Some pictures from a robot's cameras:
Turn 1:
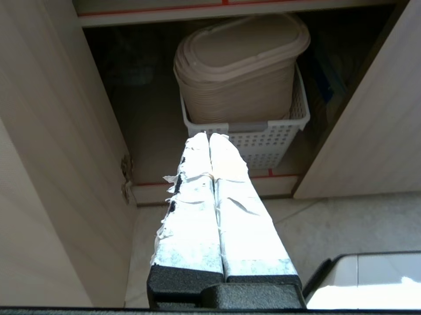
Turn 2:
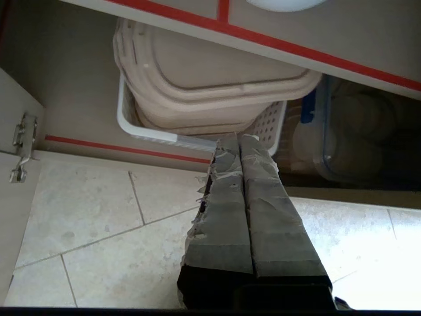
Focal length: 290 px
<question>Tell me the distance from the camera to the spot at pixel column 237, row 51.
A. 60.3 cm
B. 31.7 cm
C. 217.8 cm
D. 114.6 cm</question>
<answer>B</answer>
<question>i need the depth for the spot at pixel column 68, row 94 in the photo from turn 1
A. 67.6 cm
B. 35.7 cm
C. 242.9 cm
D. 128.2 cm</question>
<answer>B</answer>
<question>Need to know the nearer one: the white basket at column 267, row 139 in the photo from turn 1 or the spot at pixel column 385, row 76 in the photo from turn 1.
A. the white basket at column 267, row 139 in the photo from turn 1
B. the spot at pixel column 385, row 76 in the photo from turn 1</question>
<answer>B</answer>
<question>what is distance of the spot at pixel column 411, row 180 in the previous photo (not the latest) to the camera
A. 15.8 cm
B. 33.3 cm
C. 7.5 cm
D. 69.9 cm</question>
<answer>D</answer>
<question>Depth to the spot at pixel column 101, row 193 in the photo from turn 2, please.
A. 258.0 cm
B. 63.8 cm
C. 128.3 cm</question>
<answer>B</answer>
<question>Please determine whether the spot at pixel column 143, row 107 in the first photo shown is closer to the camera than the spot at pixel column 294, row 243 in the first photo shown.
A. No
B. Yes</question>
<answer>A</answer>
